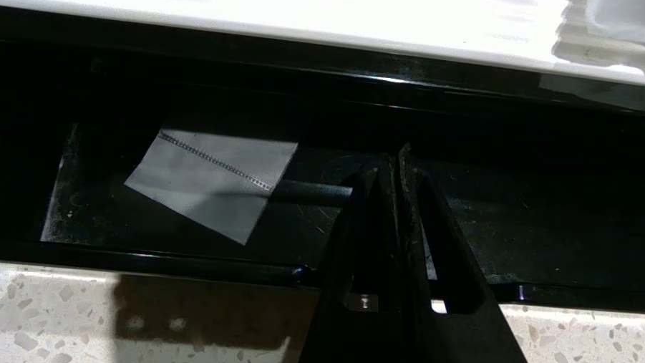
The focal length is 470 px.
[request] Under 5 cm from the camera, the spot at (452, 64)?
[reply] no
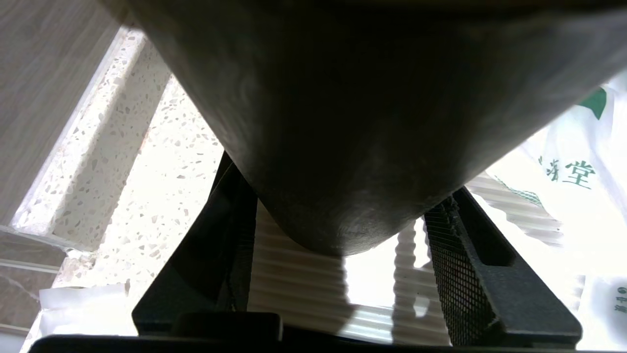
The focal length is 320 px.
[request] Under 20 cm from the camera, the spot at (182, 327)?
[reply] yes
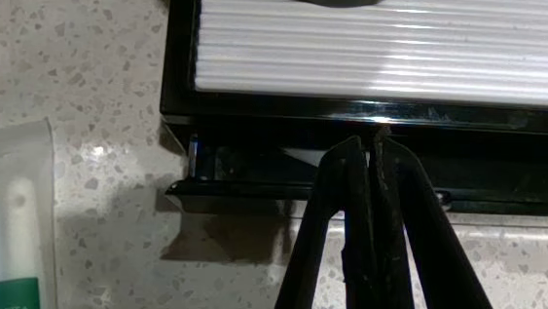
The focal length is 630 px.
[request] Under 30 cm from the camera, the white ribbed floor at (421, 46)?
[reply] yes
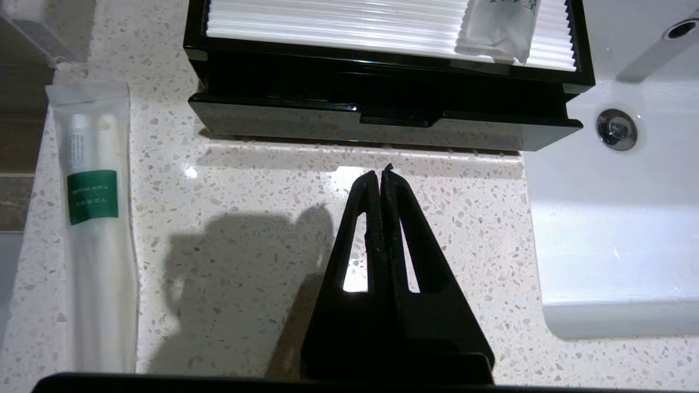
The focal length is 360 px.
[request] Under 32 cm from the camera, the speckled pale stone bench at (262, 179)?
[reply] yes
